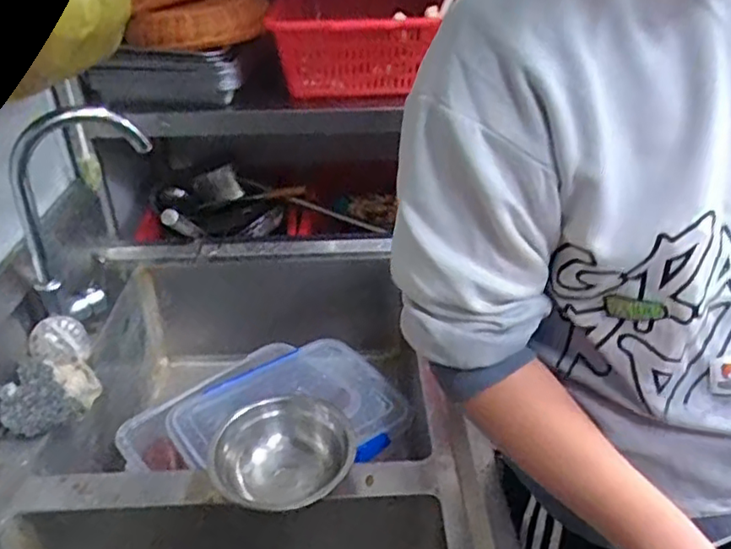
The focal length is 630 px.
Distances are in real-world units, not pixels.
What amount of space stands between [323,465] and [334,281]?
0.53 m

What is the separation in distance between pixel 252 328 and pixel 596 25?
108.3 centimetres

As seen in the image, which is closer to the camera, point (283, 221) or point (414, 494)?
point (414, 494)

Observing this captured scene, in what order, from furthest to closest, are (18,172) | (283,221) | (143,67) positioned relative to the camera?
1. (283,221)
2. (143,67)
3. (18,172)

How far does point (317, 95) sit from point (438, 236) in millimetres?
754

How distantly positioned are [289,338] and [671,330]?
95.9 cm

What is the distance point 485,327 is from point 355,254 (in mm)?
755

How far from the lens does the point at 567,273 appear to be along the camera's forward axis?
51.8 cm

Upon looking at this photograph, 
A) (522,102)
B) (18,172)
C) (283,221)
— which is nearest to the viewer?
(522,102)

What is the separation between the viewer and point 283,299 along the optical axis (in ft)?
4.28

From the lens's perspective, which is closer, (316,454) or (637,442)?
(637,442)

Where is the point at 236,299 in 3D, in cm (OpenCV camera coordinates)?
(-26.8, 5.2, 131.2)

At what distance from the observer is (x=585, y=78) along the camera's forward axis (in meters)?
0.41

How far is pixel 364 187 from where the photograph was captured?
4.921 feet

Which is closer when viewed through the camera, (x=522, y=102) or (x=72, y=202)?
(x=522, y=102)

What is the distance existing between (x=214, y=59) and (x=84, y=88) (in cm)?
23.1

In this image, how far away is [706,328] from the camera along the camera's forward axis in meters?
0.51

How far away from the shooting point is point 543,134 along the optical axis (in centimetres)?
42.9

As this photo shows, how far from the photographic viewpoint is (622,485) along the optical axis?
0.52 meters

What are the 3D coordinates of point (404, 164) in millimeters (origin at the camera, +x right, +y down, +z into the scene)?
(31, -88, 500)

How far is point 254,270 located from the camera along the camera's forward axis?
1263 mm

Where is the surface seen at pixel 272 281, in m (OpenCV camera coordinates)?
(-0.189, 0.015, 1.275)

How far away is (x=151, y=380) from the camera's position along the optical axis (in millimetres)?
1311
